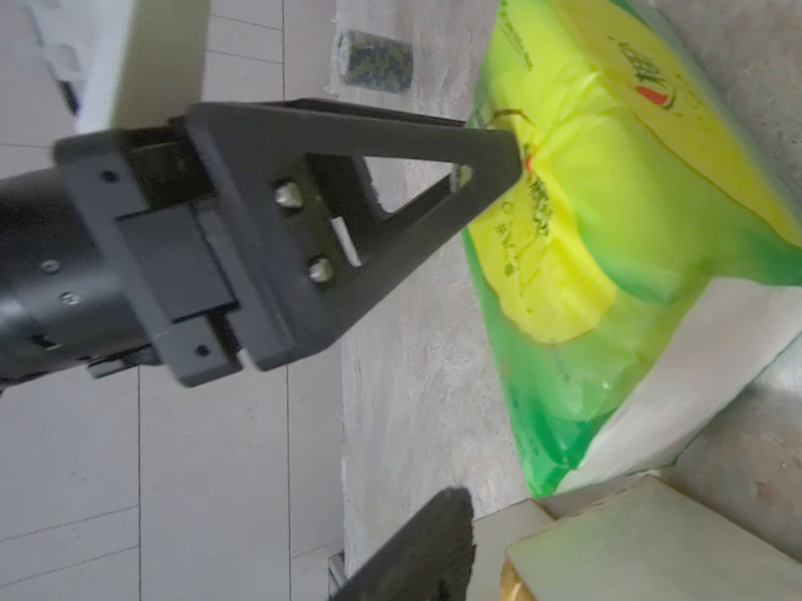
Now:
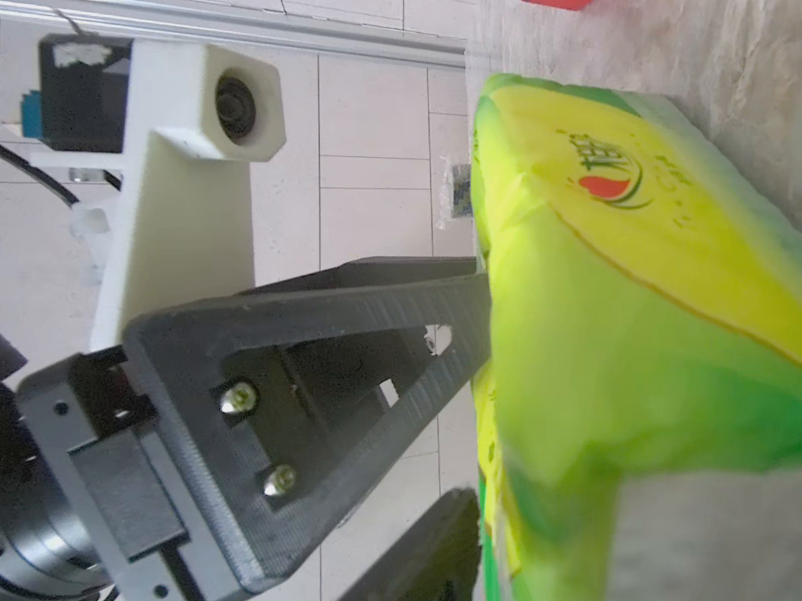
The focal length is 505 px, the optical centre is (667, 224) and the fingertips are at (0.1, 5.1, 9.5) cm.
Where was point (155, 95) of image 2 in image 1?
out of view
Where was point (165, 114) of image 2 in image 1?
out of view
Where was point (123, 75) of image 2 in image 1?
out of view
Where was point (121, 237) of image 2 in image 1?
[118, 19]
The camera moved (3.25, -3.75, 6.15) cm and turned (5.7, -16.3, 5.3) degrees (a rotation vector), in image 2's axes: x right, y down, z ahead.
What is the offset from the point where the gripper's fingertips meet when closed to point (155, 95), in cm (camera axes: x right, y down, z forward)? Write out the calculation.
Match in image 1: out of view, so can't triangulate
Depth by eye ≈ 14.4 cm
Right of the camera ≈ -14.6 cm
Down from the camera ≈ -3.5 cm
Offset = (right, down, depth) - fingertips = (-14.6, -3.5, 14.4) - (0.1, 5.1, 9.5) = (-14.7, -8.6, 4.9) cm
Would closing now pinch that exact spot? no
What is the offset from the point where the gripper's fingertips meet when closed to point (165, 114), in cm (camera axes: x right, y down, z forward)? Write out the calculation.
Match in image 1: out of view, so can't triangulate
Depth by eye ≈ 14.4 cm
Right of the camera = (x - centre x) * depth / focal length = (165 - 667) * 14.4 / 505 = -14.3 cm
Down from the camera = (y - centre y) * depth / focal length = (114 - 224) * 14.4 / 505 = -3.1 cm
Offset = (right, down, depth) - fingertips = (-14.3, -3.1, 14.4) - (0.1, 5.1, 9.5) = (-14.4, -8.2, 4.9) cm
Would closing now pinch that exact spot? no
